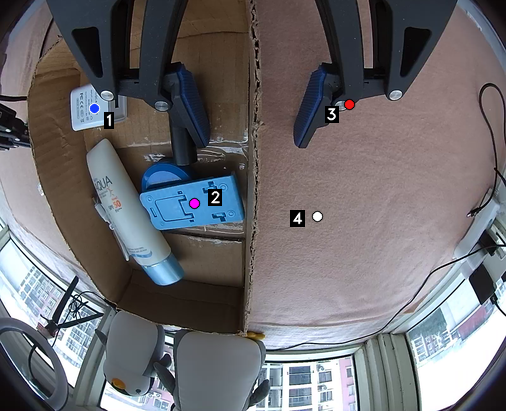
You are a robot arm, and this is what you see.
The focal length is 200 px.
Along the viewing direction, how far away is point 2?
Close to 13.4 centimetres.
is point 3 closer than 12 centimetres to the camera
Yes
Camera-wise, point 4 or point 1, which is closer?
That's point 1.
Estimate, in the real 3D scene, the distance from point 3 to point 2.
The distance is about 11.4 centimetres.
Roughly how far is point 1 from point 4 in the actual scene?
My estimate is 19.5 centimetres.
